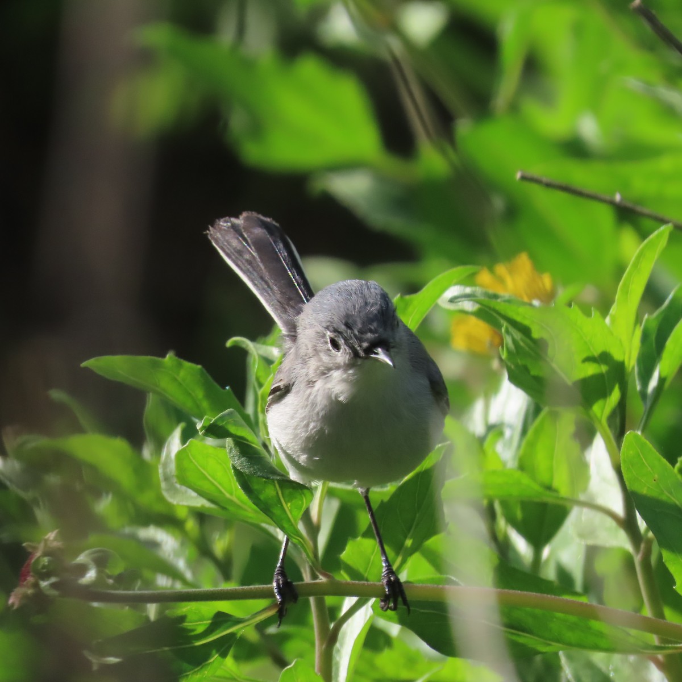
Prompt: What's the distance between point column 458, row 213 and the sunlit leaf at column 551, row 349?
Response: 17.9 centimeters

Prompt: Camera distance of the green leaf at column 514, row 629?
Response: 28.2 centimeters

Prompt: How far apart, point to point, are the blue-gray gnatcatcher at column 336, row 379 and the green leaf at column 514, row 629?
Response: 8.4 centimeters

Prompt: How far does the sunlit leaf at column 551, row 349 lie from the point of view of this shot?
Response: 29.7 centimeters

